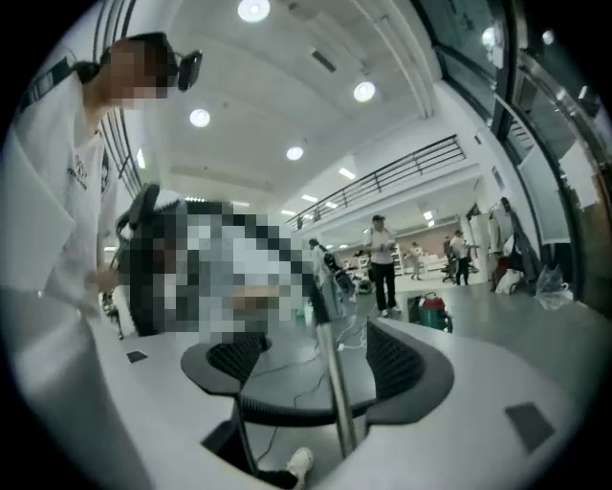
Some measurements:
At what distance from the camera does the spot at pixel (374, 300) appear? 129.0 in
